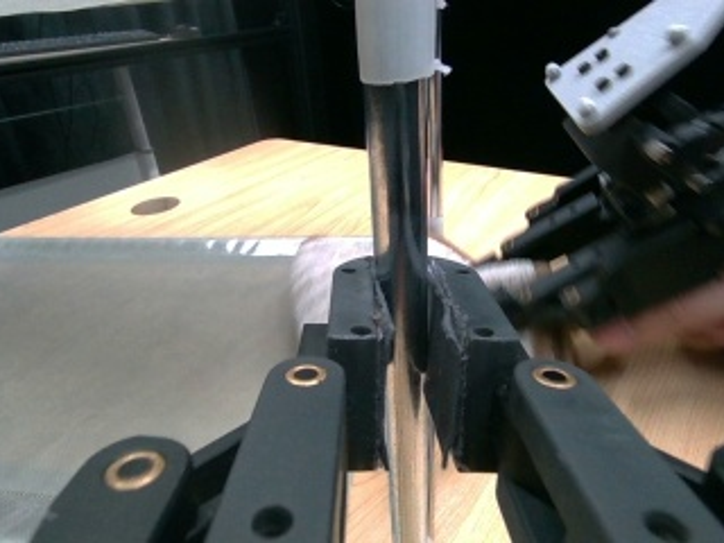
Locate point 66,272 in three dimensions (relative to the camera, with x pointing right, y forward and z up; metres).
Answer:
(-0.238, 0.390, -0.001)

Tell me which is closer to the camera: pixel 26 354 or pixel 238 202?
pixel 26 354

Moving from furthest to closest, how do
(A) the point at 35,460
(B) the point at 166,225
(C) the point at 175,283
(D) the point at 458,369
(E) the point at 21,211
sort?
1. (E) the point at 21,211
2. (B) the point at 166,225
3. (C) the point at 175,283
4. (A) the point at 35,460
5. (D) the point at 458,369

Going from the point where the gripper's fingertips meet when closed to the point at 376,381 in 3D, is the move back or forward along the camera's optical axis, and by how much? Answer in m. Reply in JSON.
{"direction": "back", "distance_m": 0.032}

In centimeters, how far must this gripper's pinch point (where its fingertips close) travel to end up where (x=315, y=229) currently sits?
32.3

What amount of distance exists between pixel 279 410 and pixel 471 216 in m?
0.390

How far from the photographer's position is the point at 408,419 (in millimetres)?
100

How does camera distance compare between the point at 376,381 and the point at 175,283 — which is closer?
the point at 376,381

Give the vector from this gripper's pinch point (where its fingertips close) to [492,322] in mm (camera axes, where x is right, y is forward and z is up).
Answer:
(14, -31, -1)

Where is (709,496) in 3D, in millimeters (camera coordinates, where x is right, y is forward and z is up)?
(41, 58, -27)

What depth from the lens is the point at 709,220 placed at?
0.174 metres

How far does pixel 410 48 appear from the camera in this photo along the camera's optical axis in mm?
78

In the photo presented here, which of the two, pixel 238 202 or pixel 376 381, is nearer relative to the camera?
pixel 376 381

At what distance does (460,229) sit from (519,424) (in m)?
0.349

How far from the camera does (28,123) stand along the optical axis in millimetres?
1606

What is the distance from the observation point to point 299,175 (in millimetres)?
565

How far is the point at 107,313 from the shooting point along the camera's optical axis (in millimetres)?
334

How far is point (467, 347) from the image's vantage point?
78mm

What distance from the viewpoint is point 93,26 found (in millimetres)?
1513

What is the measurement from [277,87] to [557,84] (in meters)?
1.410

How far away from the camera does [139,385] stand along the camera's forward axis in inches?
10.48

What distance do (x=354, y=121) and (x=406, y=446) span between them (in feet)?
5.011

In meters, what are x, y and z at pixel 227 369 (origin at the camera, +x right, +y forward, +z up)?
(-0.076, 0.274, -0.055)

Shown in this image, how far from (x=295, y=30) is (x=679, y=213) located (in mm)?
1402

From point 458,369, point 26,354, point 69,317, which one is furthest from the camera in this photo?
point 69,317

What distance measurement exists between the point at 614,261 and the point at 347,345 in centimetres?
15.0

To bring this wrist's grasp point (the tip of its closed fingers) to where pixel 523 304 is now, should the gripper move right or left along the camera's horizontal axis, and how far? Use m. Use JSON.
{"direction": "right", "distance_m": 0.063}
